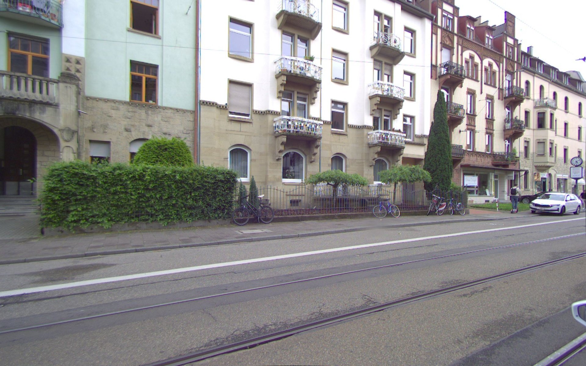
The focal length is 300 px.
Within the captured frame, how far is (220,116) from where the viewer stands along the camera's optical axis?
672 inches

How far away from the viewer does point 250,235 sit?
8893mm

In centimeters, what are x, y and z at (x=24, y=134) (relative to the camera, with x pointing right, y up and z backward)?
(-1223, 223, -1359)

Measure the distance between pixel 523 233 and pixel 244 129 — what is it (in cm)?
1398

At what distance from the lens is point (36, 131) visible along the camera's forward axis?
1248cm

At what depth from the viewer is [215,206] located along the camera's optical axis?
1097 cm

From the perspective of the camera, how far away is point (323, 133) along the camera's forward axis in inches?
819

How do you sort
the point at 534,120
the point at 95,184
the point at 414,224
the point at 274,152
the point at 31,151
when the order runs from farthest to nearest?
1. the point at 534,120
2. the point at 274,152
3. the point at 31,151
4. the point at 414,224
5. the point at 95,184

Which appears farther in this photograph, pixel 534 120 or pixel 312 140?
pixel 534 120

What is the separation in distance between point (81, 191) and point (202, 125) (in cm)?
826

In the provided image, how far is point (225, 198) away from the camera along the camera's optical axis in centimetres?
1107

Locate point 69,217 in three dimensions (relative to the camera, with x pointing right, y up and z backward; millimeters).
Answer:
(-6487, -878, -8623)

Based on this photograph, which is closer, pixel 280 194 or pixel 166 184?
pixel 166 184

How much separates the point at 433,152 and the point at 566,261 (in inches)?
520

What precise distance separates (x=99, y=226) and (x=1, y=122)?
7.45 m

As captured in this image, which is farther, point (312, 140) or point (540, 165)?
point (540, 165)

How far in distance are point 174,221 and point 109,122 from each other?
748 centimetres

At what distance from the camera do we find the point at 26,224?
31.8ft

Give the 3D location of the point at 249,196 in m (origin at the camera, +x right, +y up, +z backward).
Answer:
(-1.98, -0.45, -12.99)

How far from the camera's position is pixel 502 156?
32038 mm

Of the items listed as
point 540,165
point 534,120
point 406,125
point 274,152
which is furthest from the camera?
point 534,120

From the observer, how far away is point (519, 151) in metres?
35.2

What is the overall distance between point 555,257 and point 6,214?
1756cm
